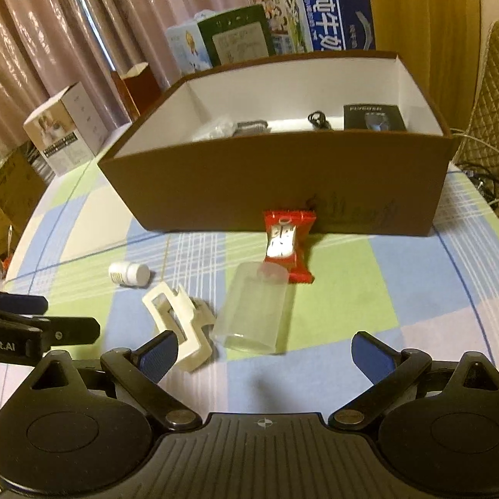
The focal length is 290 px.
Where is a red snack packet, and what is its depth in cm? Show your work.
Position in the image: (287, 229)
Edges: (289, 210), (289, 282)
Apparent size = 282 − 210 = 72 px
Physical size ≈ 6.8 cm
Distance = focal length × physical size / apparent size = 290 × 6.8 / 72 = 27.4 cm
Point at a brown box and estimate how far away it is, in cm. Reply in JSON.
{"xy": [364, 180], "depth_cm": 21.7}
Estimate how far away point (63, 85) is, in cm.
101.0
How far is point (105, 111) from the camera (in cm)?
121.1
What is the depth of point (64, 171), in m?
0.561
